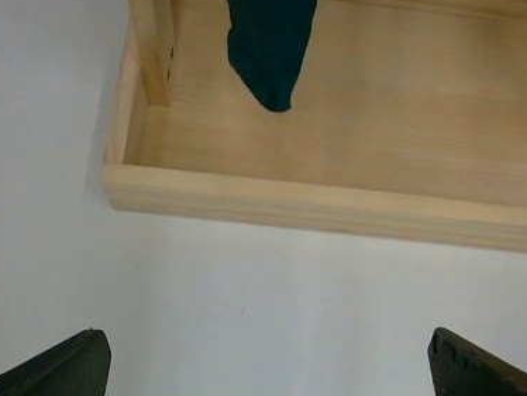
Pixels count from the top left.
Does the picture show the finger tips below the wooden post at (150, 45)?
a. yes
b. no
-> a
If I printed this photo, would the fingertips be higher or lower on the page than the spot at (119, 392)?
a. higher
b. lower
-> a
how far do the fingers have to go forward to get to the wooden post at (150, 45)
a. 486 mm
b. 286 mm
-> b
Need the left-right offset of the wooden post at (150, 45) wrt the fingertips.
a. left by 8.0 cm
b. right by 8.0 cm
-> a
